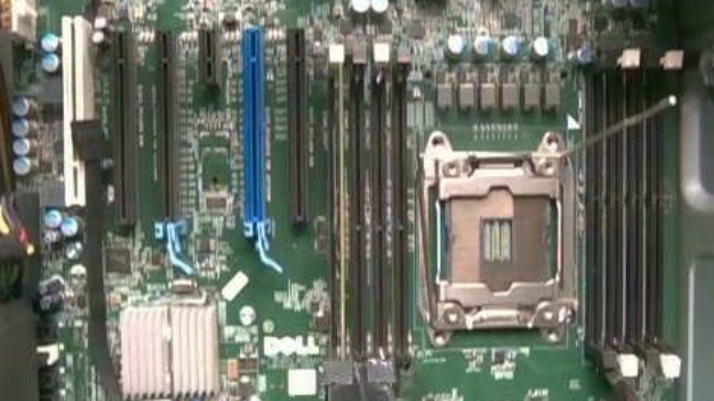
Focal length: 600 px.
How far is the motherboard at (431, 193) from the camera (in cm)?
29.0
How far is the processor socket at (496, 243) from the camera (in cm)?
28.6
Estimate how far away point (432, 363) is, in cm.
29.0
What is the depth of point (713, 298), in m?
0.271
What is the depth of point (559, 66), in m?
0.289
